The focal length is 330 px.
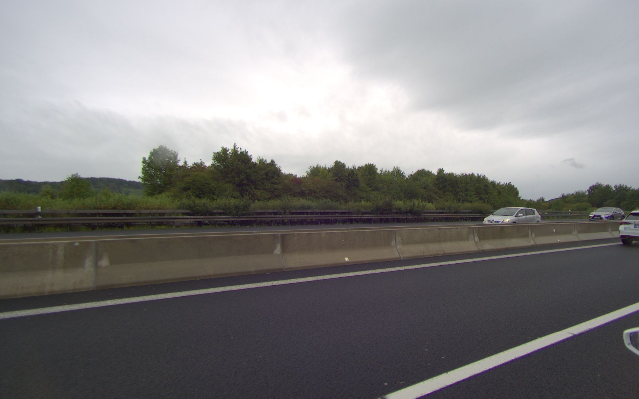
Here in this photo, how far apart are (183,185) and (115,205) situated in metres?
24.6

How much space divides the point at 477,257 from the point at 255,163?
149ft

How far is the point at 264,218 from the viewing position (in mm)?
25854

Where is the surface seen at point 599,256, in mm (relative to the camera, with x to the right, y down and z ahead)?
(8024, 1518, 9474)

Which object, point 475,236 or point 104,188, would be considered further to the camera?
point 104,188

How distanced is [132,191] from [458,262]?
19.0 metres

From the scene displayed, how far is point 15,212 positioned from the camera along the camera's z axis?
18.4 metres

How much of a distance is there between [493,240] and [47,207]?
22.0 m

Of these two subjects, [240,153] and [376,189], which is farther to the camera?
[376,189]

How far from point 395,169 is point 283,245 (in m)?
67.6

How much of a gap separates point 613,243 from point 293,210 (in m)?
18.3

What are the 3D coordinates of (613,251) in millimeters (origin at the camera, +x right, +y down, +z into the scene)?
(9394, 1543, 10565)

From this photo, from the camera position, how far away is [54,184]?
1750 inches

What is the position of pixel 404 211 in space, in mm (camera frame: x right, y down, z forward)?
(7639, 907, 30409)

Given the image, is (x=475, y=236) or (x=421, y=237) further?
(x=475, y=236)

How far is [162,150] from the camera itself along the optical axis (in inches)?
2001

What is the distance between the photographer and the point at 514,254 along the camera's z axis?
9.71 metres

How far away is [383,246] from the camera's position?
903cm

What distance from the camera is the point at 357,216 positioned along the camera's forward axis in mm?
28276

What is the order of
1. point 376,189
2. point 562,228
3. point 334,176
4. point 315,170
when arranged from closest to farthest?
point 562,228 < point 334,176 < point 376,189 < point 315,170

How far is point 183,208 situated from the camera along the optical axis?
21.0 metres

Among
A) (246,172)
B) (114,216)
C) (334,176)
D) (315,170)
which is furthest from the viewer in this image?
(315,170)

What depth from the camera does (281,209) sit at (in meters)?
24.3
